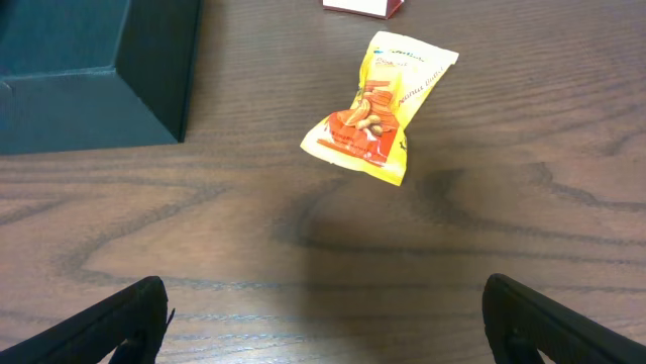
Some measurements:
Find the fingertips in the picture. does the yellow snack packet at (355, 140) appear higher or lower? higher
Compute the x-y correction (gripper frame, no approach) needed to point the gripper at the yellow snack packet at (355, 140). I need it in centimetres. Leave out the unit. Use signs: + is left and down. -2.1, -1.2
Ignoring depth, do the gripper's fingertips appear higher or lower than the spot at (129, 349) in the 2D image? higher
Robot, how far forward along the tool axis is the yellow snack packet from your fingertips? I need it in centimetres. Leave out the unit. 11.7
